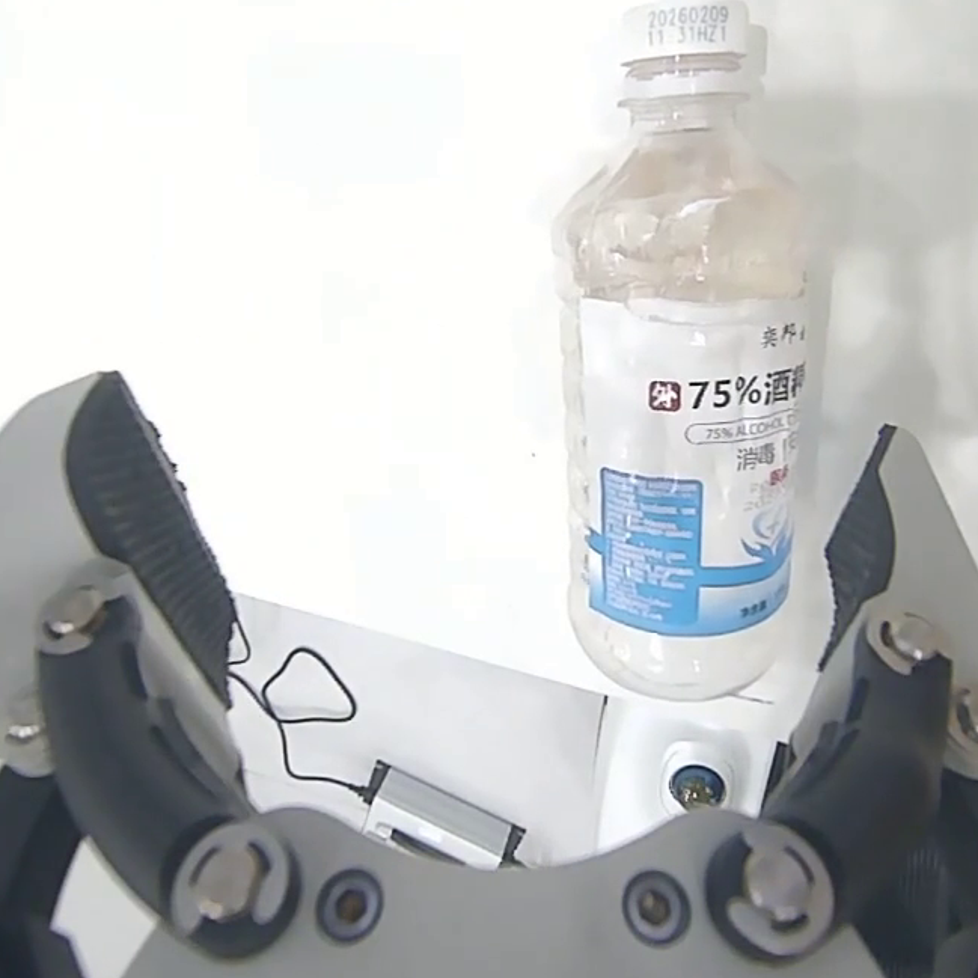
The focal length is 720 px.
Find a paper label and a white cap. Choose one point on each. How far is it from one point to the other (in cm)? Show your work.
Paper label: pixel (693, 394), depth ≈ 13.2 cm
White cap: pixel (693, 58), depth ≈ 12.7 cm
Gap in the image plane ≈ 6.0 cm
Depth gap = 13.2 - 12.7 = 0.5 cm
Distance = √(gap in the image plane² + depth gap²) = √(6.0² + 0.5²) = 6.0 cm
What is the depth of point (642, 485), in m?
0.140
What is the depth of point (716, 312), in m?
0.127
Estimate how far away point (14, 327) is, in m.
0.300
